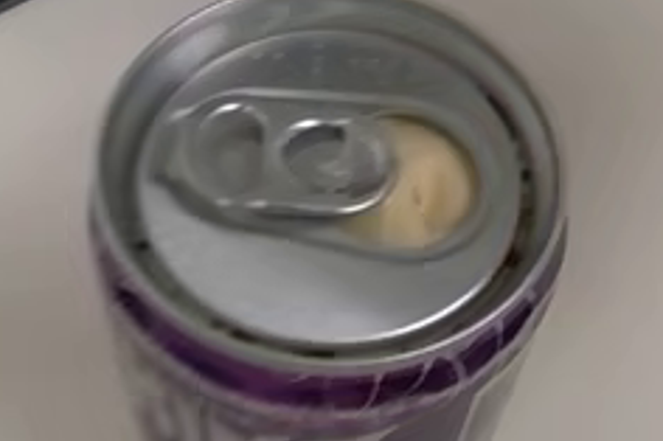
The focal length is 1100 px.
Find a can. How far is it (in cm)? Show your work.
Pixel: (332, 220)
Endpoints: (124, 371), (557, 274)
Span in pixels = √((557 - 124)² + (371 - 274)²) = 444 px
Physical span ≈ 5.4 cm
Depth = focal length × physical span / span in pixels = 1100 × 5.4 / 444 = 13.4 cm
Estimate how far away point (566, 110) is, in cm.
32.7
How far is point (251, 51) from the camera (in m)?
0.137
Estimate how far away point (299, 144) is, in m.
0.132
